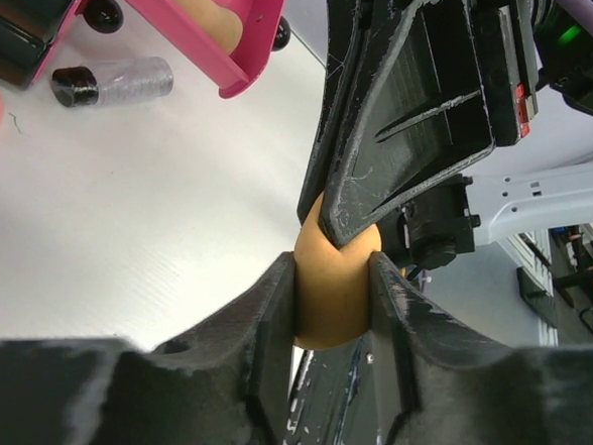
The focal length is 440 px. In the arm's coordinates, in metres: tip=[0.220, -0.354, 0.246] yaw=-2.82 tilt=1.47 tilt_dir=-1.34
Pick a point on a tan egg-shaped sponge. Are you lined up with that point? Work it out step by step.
Tan egg-shaped sponge: pixel (332, 299)
Where the gripper would land if lowered vertically: (106, 365)
Error right in the picture ~ -0.011 m, ignoring height (the point only appears right of the landing spot because of the viewpoint)
Error up in the picture ~ -0.020 m, ignoring height (the point only appears above the landing spot because of the viewpoint)
Picture right, in the arm's axes = (cos(yaw), sin(yaw)) = (cos(-2.82), sin(-2.82)) = (-0.949, -0.316)
Picture up, in the arm's axes = (-sin(yaw), cos(yaw)) = (0.316, -0.949)
Move = error right * picture right + error up * picture up = -0.011 * (-0.949, -0.316) + (-0.020) * (0.316, -0.949) = (0.004, 0.022) m
Target = tip + move = (0.220, -0.354) + (0.004, 0.022) = (0.224, -0.332) m
Length of the move = sqrt(0.004**2 + 0.022**2) = 0.022 m
Lined up (within 0.02 m)? 0.022 >= 0.02, so no
